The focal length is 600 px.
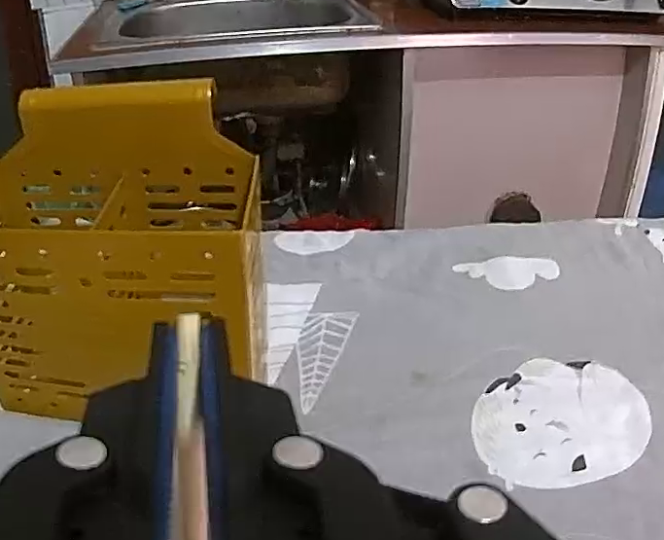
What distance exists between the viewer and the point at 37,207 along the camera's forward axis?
0.31 m

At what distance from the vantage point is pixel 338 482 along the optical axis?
0.08m

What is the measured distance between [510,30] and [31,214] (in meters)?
0.95

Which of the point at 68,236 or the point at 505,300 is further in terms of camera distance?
the point at 505,300

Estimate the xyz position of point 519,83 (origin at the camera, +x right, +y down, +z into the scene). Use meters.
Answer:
(0.393, -0.355, 1.133)

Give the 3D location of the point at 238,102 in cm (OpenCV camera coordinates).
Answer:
(-16.7, -30.6, 106.1)

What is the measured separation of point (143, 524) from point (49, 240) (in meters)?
0.20

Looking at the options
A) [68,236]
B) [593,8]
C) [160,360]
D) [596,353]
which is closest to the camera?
[160,360]

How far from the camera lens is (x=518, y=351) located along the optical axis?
36.2 cm

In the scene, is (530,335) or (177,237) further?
(530,335)

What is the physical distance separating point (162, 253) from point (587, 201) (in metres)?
1.33

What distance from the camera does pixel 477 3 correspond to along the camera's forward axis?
1.02 metres

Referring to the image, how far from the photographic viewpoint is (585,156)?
128.5 cm

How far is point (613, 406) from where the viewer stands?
324 mm

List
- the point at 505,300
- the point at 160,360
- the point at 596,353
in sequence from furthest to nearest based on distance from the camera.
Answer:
the point at 505,300, the point at 596,353, the point at 160,360

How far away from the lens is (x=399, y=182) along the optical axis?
1162 millimetres

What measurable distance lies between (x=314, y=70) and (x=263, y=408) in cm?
104.5

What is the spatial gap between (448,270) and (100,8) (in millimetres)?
1191

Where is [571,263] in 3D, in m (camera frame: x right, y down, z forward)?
(0.183, 0.000, 0.431)

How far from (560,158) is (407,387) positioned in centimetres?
108.6

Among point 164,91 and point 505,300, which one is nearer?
point 164,91

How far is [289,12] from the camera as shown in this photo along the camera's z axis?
3.692ft

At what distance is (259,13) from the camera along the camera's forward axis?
1120 mm
